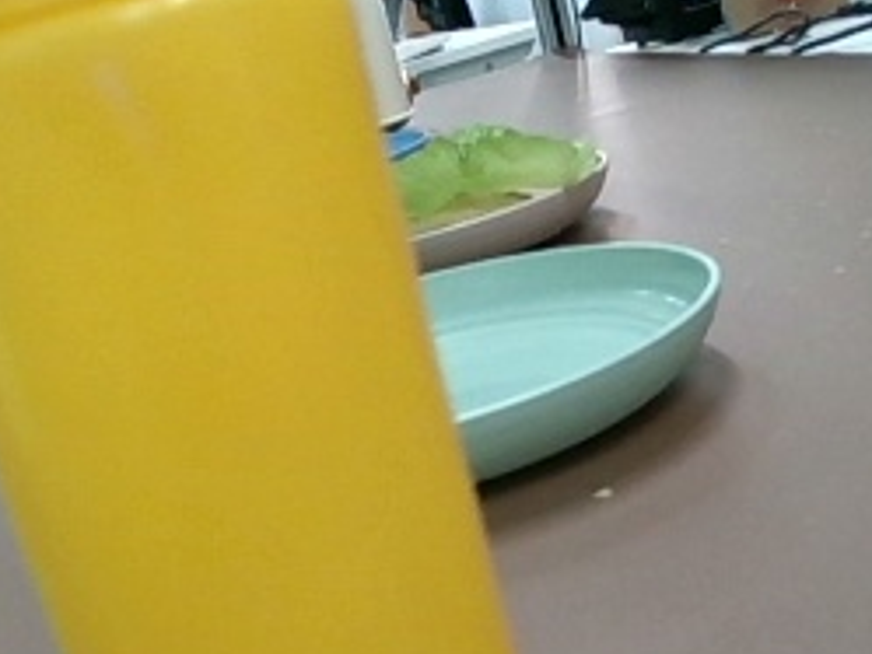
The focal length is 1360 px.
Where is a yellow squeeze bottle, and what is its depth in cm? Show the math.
Position in the image: (208, 480)
Edge pixels: (2, 486), (440, 374)
Size in pixels = √((440 - 2)² + (486 - 374)²) = 452 px
Physical size ≈ 4.2 cm
Distance from the camera = focal length · physical size / size in pixels = 1360 · 4.2 / 452 = 12.6 cm
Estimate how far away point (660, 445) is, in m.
0.369
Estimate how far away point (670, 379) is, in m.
0.384
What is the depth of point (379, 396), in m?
0.123
